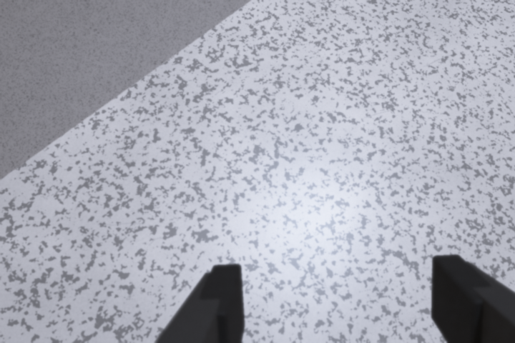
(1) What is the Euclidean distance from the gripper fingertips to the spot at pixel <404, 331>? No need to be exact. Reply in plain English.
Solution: Straight-line range from the fingertips to the spot at pixel <404, 331>: 7 cm.
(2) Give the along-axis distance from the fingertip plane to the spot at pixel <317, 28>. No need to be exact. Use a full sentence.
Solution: Depth-wise, along the approach, the spot at pixel <317, 28> lies in front of the fingers by 14 cm.
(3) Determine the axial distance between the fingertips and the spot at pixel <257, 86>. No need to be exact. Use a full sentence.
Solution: Measured along the approach axis, the fingertips are short of the spot at pixel <257, 86> by 11 cm.
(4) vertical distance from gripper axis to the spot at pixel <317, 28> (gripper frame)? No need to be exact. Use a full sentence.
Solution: Looking through the wrist camera, the vertical separation between the gripper's forward line and the spot at pixel <317, 28> is 8 cm up.
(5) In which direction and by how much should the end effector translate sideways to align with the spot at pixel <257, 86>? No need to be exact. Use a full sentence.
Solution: The off-center distance of the spot at pixel <257, 86> from the gripper centerline is 3 cm to the left.
